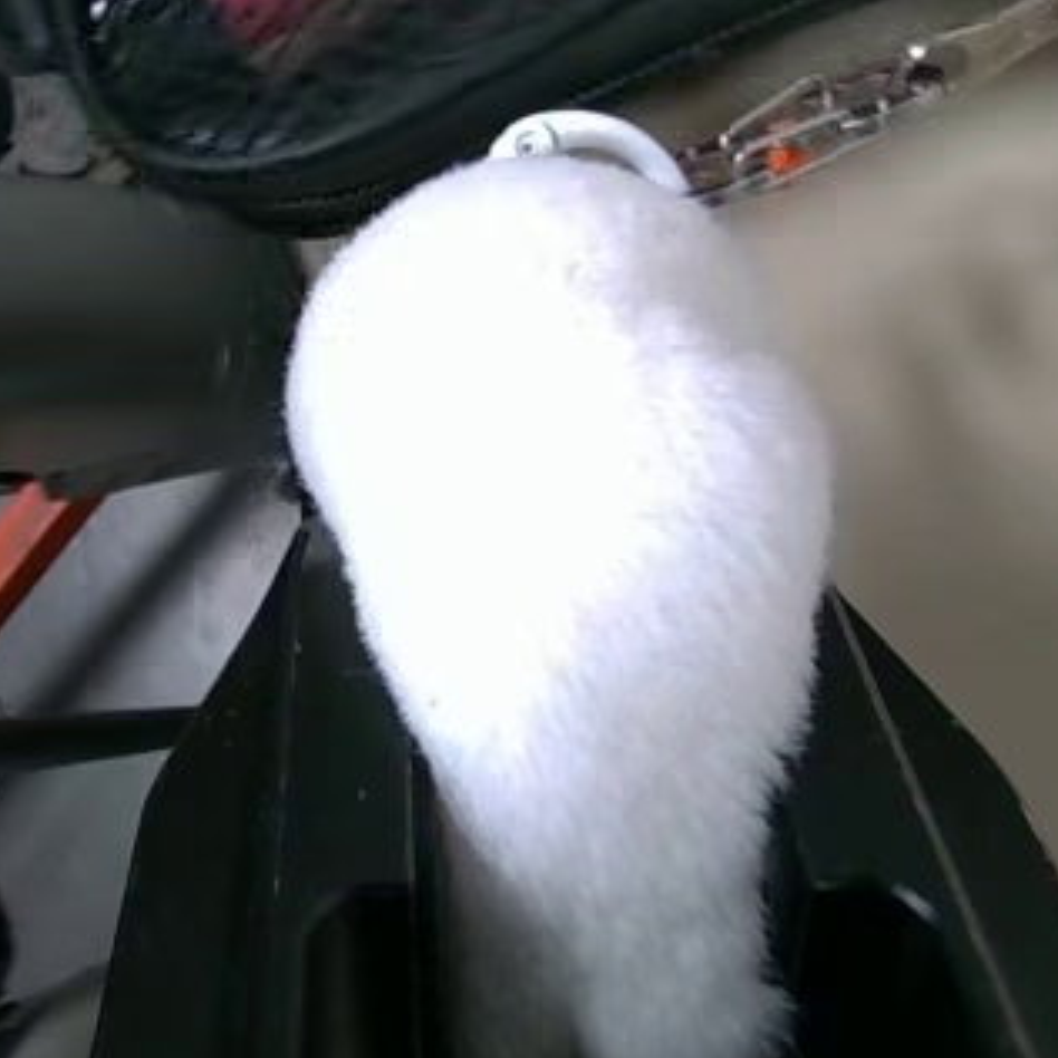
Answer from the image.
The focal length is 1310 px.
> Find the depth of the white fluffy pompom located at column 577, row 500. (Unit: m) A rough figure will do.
0.06 metres
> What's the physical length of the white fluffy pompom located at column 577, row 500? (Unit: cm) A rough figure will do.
5 centimetres
